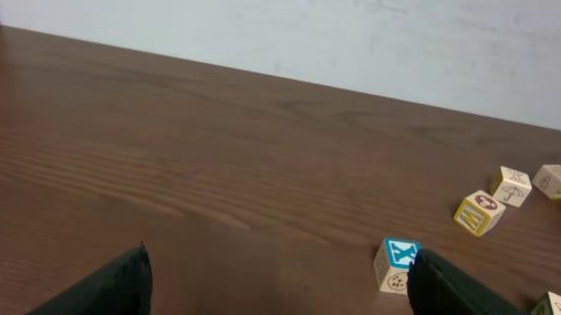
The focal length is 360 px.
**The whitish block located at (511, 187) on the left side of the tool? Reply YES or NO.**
NO.

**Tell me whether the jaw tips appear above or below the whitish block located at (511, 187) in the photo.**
The jaw tips appear below the whitish block located at (511, 187) in the photo.

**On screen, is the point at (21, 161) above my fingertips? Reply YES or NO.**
YES.

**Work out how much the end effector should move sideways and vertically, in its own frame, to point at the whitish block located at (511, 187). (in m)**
Move the gripper 0.254 meters to the right and 0.147 meters down.

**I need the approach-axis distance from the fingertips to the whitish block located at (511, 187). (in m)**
0.259 meters ahead.

